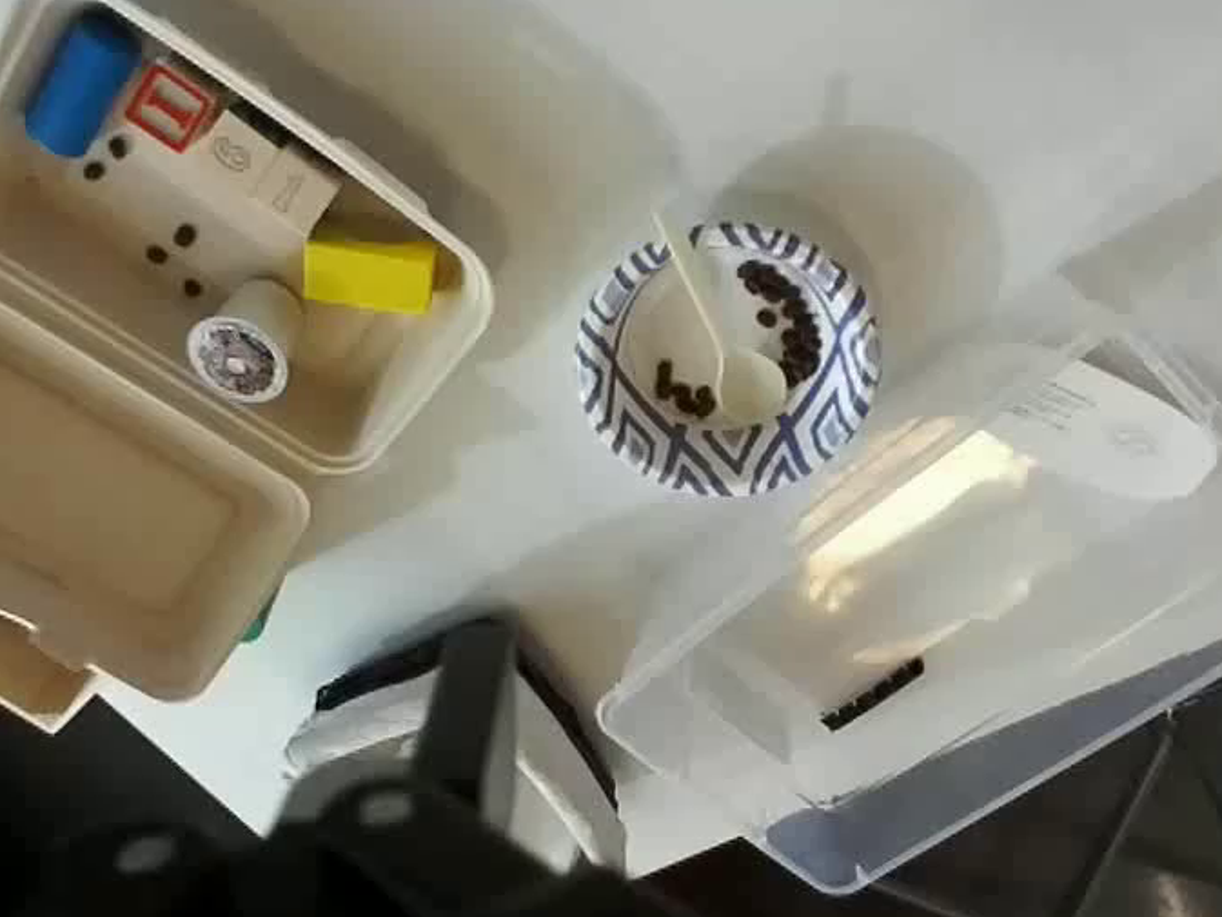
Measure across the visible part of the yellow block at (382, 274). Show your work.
Physical span: about 6.1 cm
Edge pixels: (304, 269), (433, 278)
Span in pixels = sqrt((433 - 304)^2 + (278 - 269)^2) = 129 px
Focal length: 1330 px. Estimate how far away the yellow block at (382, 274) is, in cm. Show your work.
Distance = focal length * physical span / span in pixels = 1330 * 6.1 / 129 = 62.9 cm
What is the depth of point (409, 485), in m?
0.750
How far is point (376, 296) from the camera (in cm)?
64.7
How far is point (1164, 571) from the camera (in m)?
0.759
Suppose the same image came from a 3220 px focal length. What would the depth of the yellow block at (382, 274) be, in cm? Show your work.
Distance = focal length * physical span / span in pixels = 3220 * 6.1 / 129 = 152.3 cm
